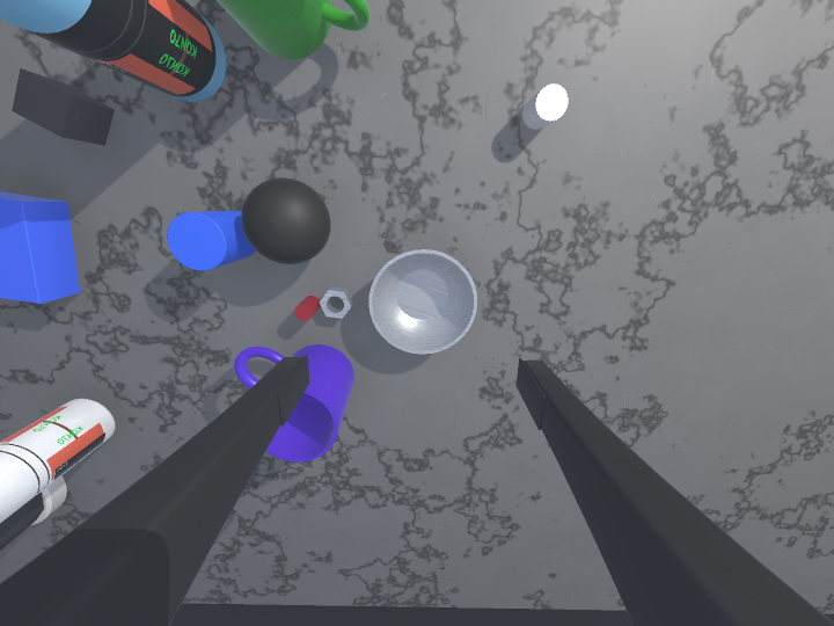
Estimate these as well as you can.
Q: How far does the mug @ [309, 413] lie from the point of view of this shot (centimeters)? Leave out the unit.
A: 34.3
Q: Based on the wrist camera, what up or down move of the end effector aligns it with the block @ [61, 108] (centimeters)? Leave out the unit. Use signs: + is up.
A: +11.7
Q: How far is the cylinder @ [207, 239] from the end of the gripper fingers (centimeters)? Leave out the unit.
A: 21.7
